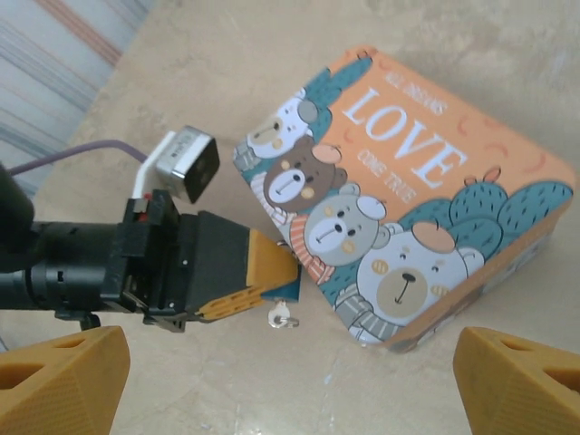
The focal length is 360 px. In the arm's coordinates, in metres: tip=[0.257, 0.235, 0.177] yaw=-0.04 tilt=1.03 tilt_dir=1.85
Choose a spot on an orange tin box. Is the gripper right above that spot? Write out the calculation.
Orange tin box: pixel (426, 181)
Going straight down, the gripper lands at: (414, 376)
Gap right in the picture: about 0.035 m
Gap up in the picture: about 0.091 m
Picture right, in the arm's axes = (cos(yaw), sin(yaw)) = (cos(-0.04), sin(-0.04)) = (0.999, -0.040)
Picture up, in the arm's axes = (-sin(yaw), cos(yaw)) = (0.040, 0.999)
Move = gap right * picture right + gap up * picture up = 0.035 * (0.999, -0.040) + 0.091 * (0.040, 0.999) = (0.039, 0.090) m
Goal = tip + move = (0.257, 0.235) + (0.039, 0.090) = (0.296, 0.325) m
Length of the move = sqrt(0.039^2 + 0.090^2) = 0.098 m
Lined up (within 0.02 m)? 0.098 >= 0.02, so no
